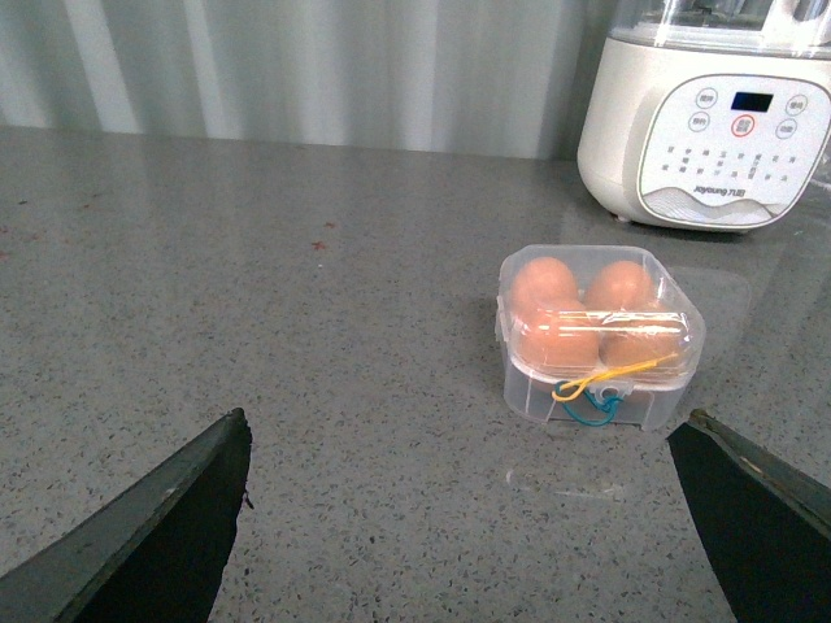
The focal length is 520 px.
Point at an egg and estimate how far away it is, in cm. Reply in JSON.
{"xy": [621, 286], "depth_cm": 29.3}
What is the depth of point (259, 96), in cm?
72.3
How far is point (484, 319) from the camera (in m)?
0.361
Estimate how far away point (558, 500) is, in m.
0.233
